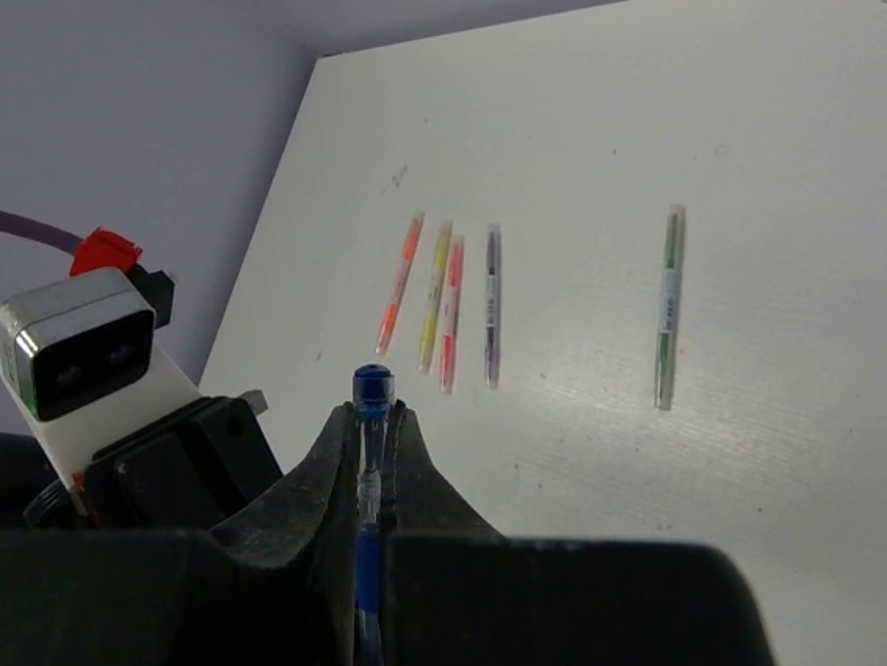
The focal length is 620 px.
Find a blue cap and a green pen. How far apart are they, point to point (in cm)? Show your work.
Blue cap: pixel (373, 380), depth ≈ 13.5 cm
Green pen: pixel (676, 218), depth ≈ 45.9 cm
Offset across the image ≈ 23.7 cm
Depth offset = 45.9 − 13.5 = 32.4 cm
Distance = √(offset across the image² + depth offset²) = √(23.7² + 32.4²) = 40.1 cm
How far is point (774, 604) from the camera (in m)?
0.36
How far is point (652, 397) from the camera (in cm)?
43.7
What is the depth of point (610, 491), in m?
0.44
